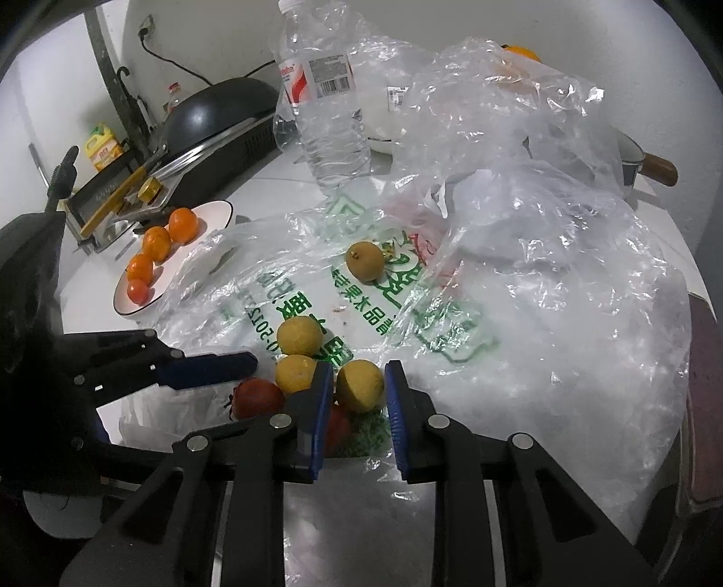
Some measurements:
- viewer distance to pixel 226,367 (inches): 5.5
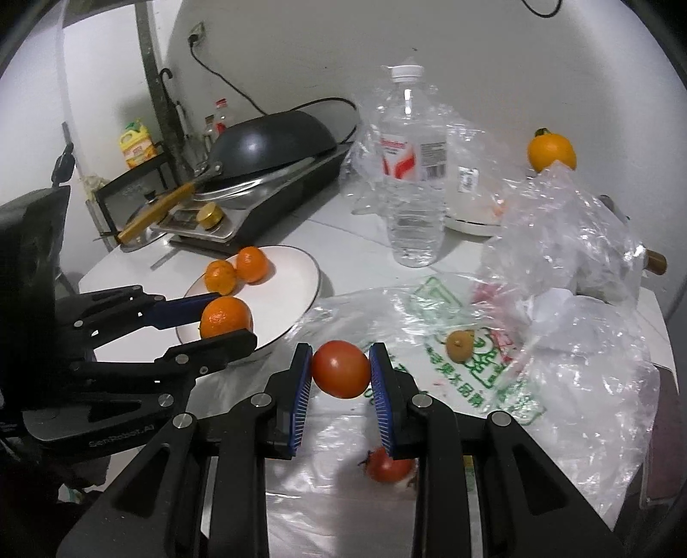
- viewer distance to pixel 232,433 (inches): 2.4
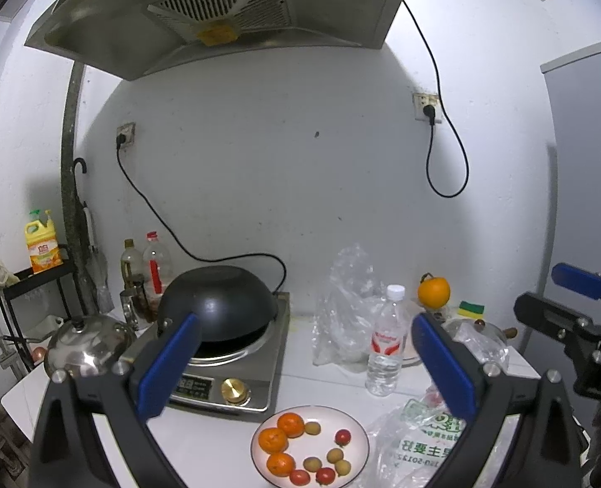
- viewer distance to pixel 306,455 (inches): 11.5
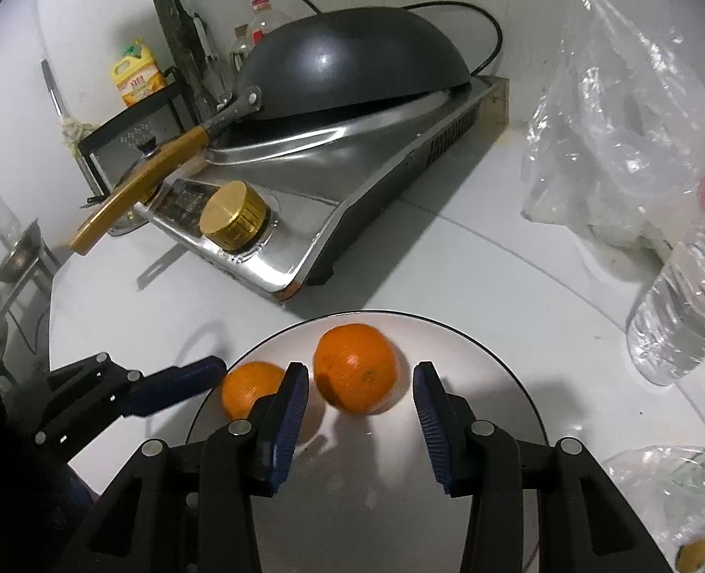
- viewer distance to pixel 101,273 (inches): 14.1
